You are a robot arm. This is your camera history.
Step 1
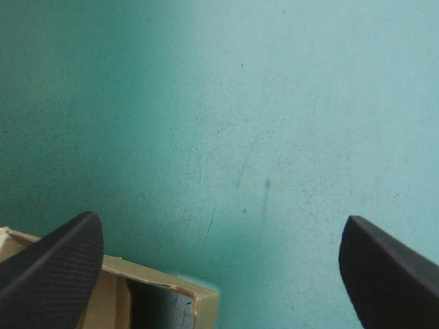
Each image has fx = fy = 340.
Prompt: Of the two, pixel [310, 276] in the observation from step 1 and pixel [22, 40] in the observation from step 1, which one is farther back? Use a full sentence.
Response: Of pixel [310, 276] in the observation from step 1 and pixel [22, 40] in the observation from step 1, the one sitting further away is pixel [22, 40] in the observation from step 1.

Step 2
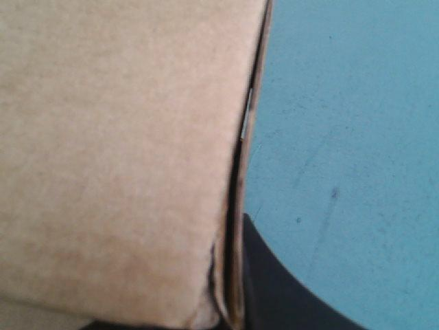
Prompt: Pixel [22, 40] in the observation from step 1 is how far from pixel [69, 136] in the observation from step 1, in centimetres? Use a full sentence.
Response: In the real scene, pixel [69, 136] in the observation from step 1 and pixel [22, 40] in the observation from step 1 are separated by 14.3cm, point to point.

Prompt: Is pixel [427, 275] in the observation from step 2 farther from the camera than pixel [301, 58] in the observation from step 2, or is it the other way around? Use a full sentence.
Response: Of pixel [427, 275] in the observation from step 2 and pixel [301, 58] in the observation from step 2, the one farther from the camera is pixel [301, 58] in the observation from step 2.

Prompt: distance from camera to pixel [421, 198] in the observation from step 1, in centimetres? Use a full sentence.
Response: The estimated depth of pixel [421, 198] in the observation from step 1 from the camera is 34.8cm.

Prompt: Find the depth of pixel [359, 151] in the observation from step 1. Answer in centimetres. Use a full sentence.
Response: Relative to the camera, pixel [359, 151] in the observation from step 1 sits at a depth of 36.5cm.

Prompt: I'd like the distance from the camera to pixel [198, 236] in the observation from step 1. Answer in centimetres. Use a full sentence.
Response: Pixel [198, 236] in the observation from step 1 lies at roughly 35.5cm from the camera.

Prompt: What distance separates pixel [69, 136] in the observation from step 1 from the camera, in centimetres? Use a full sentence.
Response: The distance from the camera to pixel [69, 136] in the observation from step 1 is 39.1cm.

